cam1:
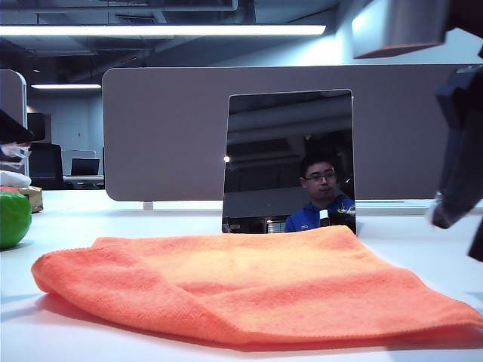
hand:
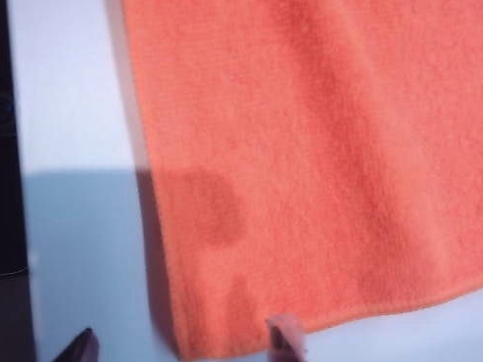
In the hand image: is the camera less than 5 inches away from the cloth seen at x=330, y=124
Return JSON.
{"result": false}

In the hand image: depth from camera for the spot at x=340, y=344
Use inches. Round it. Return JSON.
{"result_in": 7}

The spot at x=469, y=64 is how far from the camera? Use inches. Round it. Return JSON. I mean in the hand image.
{"result_in": 7}

